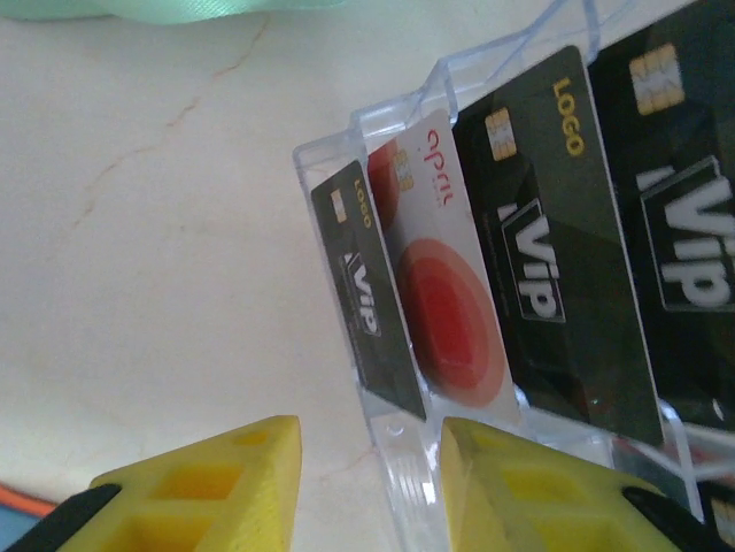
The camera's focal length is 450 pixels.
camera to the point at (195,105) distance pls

~7.3 in

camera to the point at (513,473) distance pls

~2.8 in

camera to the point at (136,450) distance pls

~8.2 in

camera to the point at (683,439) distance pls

~3.8 in

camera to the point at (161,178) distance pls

~7.6 in

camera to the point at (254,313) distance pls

~7.7 in

